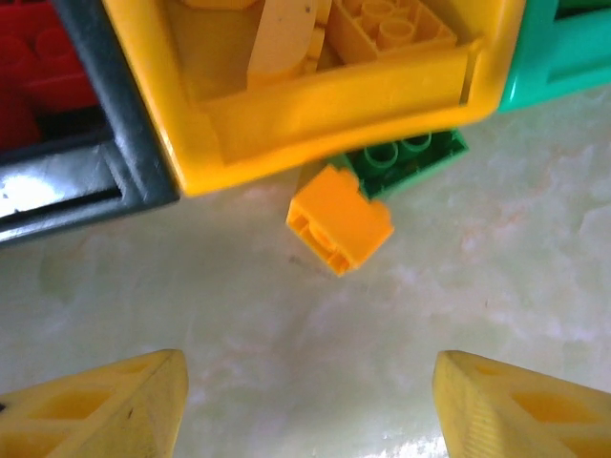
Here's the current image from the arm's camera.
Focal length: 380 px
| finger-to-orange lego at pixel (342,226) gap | 4.4 centimetres. |
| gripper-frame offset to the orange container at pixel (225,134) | Left: 2.6 centimetres, up: 4.2 centimetres and forward: 4.4 centimetres. |
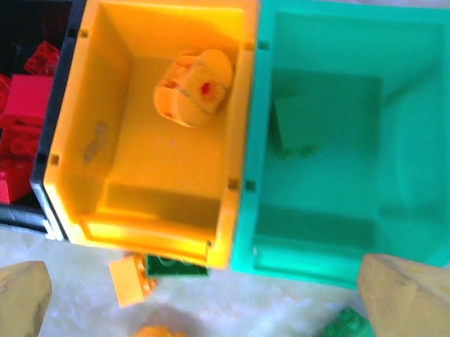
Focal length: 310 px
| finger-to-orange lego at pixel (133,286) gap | 15.3 centimetres. |
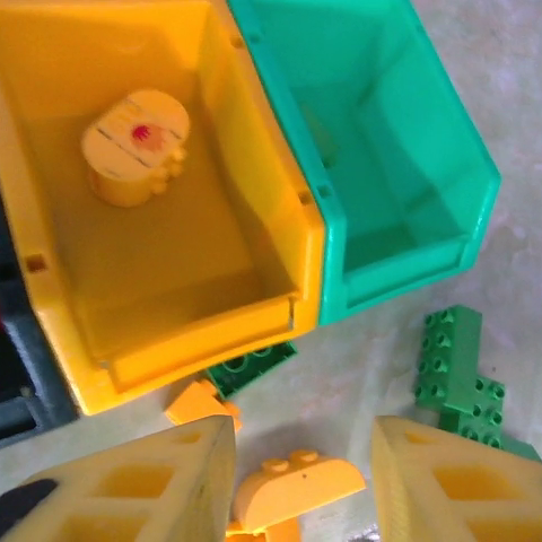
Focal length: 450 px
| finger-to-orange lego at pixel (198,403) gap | 12.9 centimetres. |
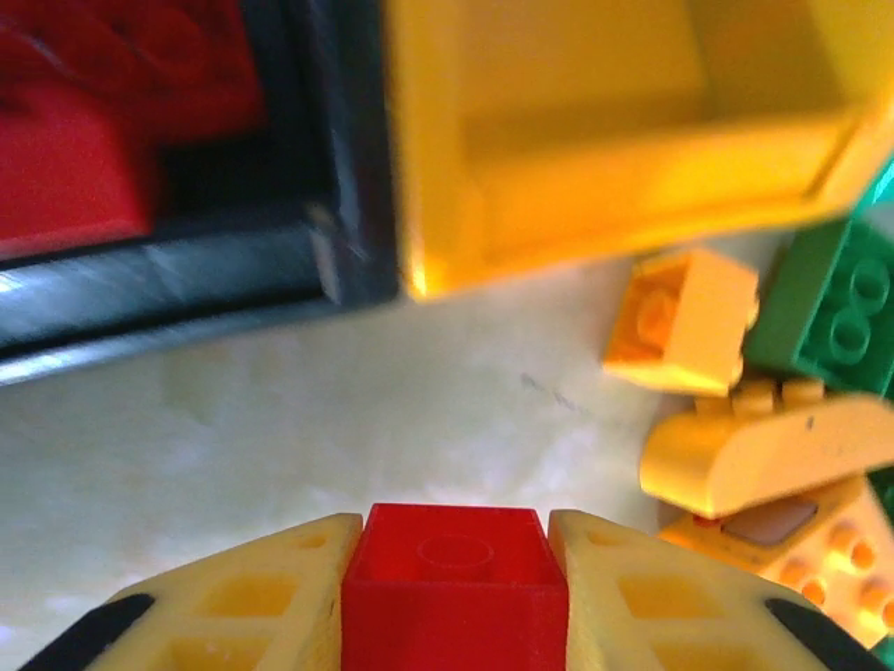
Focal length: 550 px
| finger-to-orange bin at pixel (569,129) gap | 11.5 centimetres. |
